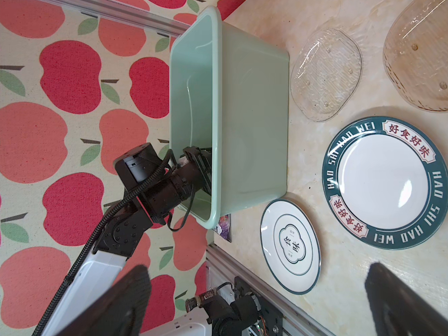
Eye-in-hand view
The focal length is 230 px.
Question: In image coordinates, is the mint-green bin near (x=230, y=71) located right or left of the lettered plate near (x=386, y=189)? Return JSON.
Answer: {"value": "left"}

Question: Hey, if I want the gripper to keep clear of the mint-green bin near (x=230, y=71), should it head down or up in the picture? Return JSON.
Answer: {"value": "down"}

